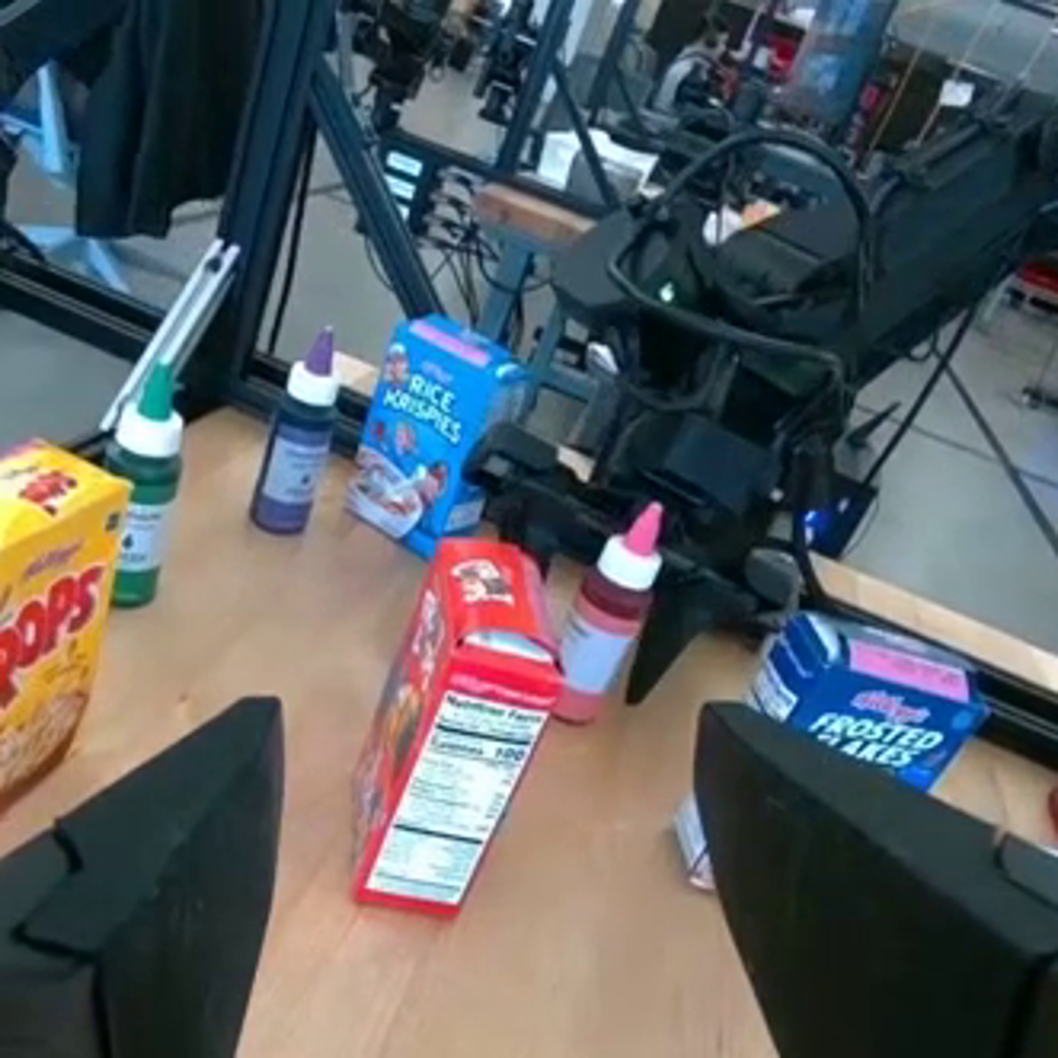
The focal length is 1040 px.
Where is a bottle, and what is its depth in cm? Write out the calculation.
Position in the image: (612, 602)
Opposite edges: (567, 721), (649, 502)
Size in pixels = √((649 − 567)² + (721 − 502)²) = 234 px
Physical size ≈ 11.8 cm
Depth = focal length × physical size ÷ size in pixels = 1040 × 11.8 ÷ 234 = 52.4 cm
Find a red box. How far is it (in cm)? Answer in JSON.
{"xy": [468, 698], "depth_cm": 33.7}
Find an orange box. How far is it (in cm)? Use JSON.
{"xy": [1, 532], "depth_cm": 30.4}
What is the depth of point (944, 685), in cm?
40.2
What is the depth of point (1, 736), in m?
0.346
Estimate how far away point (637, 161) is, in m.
2.186
